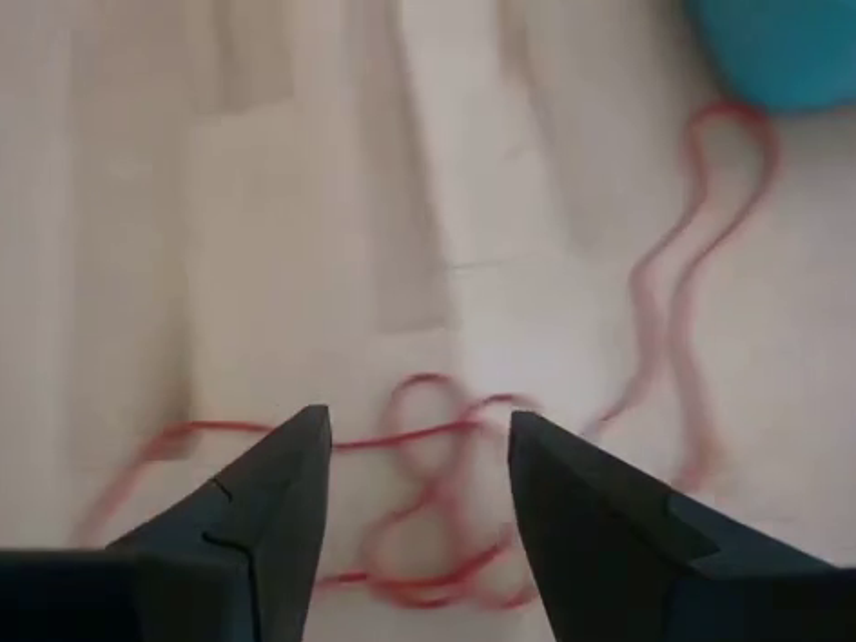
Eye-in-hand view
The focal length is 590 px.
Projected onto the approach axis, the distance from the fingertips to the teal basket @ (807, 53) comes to 104 millimetres.
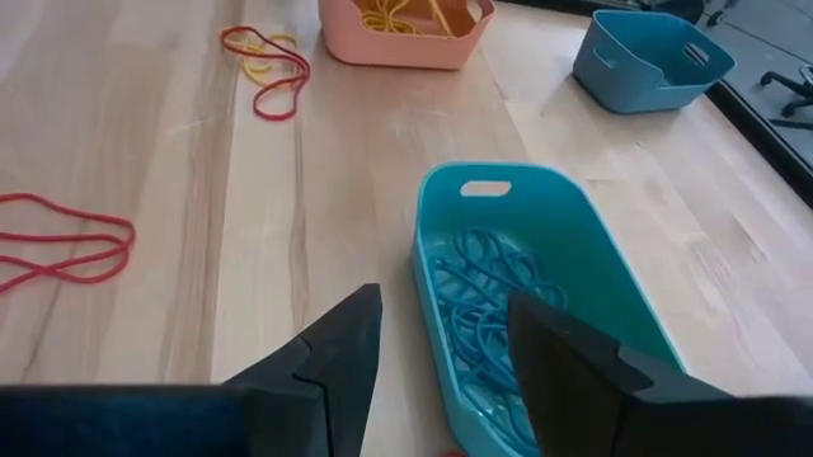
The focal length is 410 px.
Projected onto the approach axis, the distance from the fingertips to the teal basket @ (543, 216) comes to 152 millimetres.
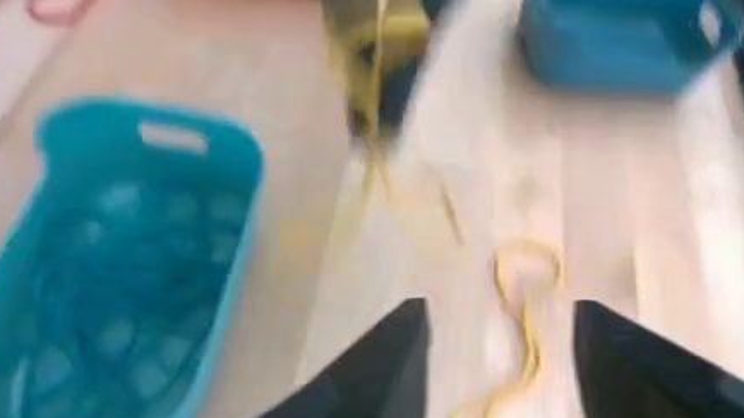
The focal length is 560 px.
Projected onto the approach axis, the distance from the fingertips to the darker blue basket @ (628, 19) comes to 405 millimetres.
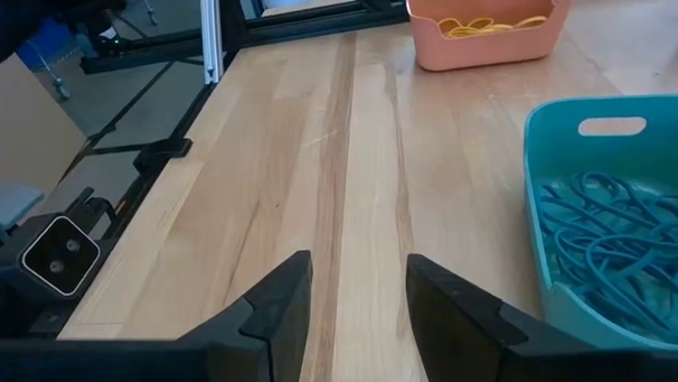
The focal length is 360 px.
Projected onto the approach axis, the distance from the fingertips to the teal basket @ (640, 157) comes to 114 millimetres.
